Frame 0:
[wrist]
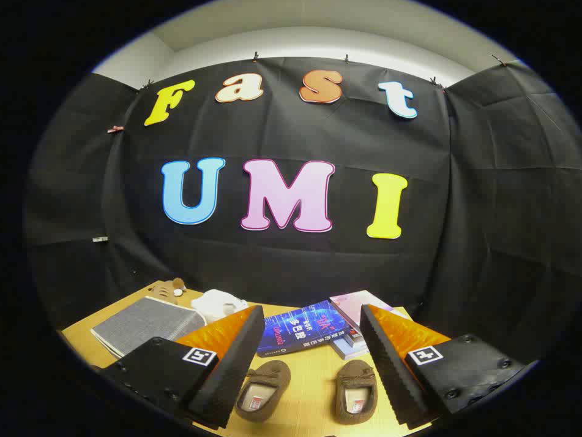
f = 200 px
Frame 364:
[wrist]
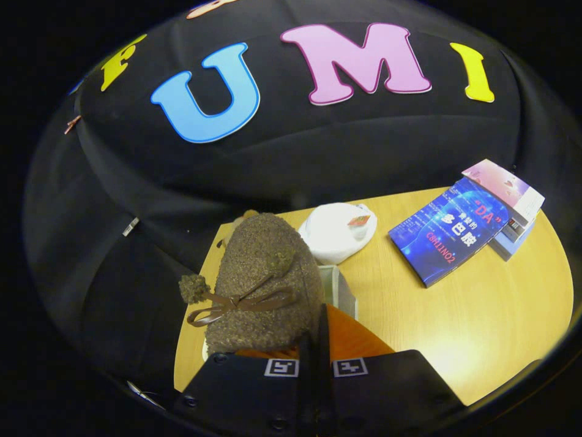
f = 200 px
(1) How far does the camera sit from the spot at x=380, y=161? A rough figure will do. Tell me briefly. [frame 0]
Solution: Its depth is about 77 centimeters.
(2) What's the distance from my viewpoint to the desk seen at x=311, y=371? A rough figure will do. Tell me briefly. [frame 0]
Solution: 36 centimeters from the camera.
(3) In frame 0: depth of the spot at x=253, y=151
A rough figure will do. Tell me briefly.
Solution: 79 centimeters.
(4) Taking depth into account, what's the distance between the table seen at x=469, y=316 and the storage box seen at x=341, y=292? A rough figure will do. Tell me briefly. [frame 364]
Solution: My estimate is 28 centimeters.
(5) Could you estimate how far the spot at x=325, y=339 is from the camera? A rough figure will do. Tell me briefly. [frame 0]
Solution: 43 centimeters from the camera.
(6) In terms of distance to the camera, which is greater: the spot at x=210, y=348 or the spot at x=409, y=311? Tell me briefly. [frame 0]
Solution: The spot at x=409, y=311 lies farther out.
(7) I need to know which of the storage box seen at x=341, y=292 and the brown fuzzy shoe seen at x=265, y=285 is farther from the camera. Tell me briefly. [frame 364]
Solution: The farther one is the storage box.
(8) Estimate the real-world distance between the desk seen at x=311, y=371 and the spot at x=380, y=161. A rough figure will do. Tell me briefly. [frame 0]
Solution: Approximately 90 centimeters.
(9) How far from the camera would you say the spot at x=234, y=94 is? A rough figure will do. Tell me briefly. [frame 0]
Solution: Close to 79 centimeters.
